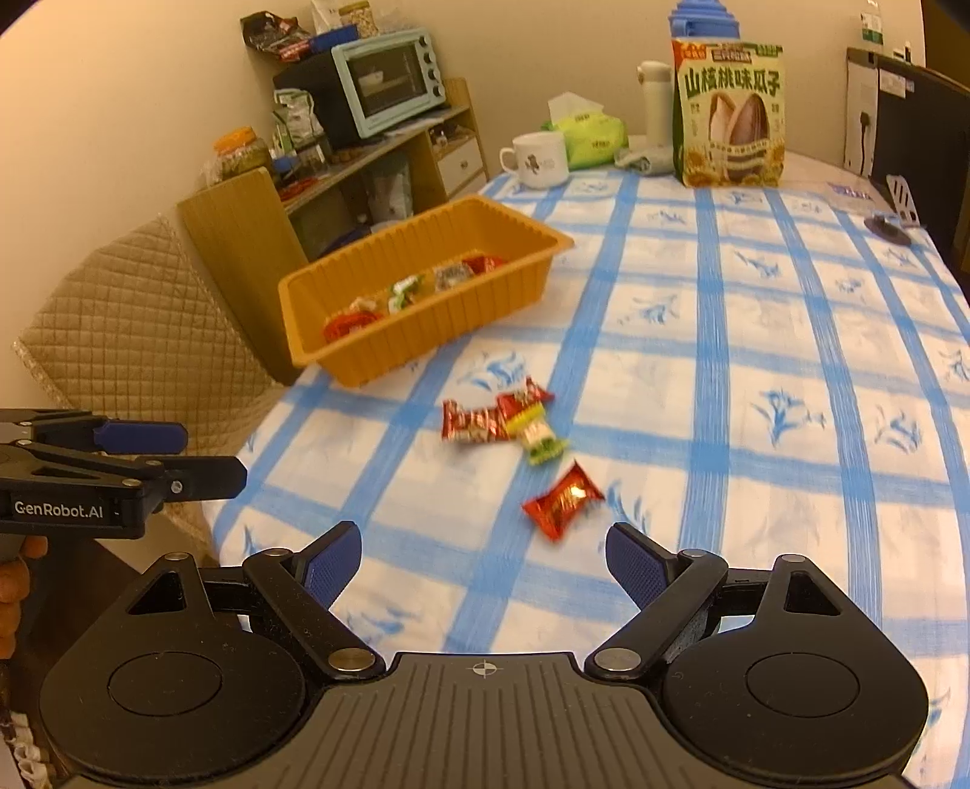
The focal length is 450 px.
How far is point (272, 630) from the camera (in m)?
0.069
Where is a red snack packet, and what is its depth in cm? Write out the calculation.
Location: (553, 508)
Opposite edges: (537, 525), (591, 481)
Size in pixels = √((591 - 537)² + (525 - 481)²) = 70 px
True size ≈ 4.4 cm
Distance from the camera = focal length · true size / size in pixels = 450 · 4.4 / 70 = 28.3 cm
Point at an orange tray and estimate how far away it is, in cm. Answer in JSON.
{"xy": [470, 226], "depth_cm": 53.7}
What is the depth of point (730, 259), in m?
0.440
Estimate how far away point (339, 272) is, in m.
0.504
